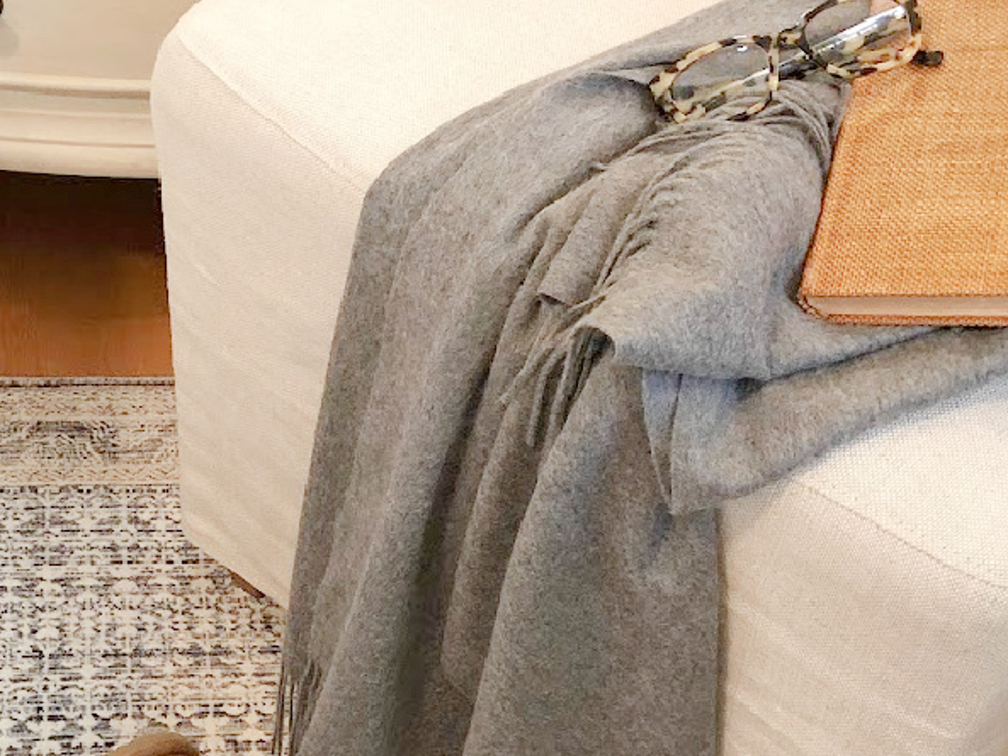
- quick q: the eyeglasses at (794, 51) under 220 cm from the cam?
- yes
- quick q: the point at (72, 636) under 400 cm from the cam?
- yes
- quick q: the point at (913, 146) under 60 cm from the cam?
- no
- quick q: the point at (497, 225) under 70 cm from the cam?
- no
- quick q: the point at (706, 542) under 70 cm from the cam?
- no
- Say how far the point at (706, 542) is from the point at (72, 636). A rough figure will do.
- 0.60 m
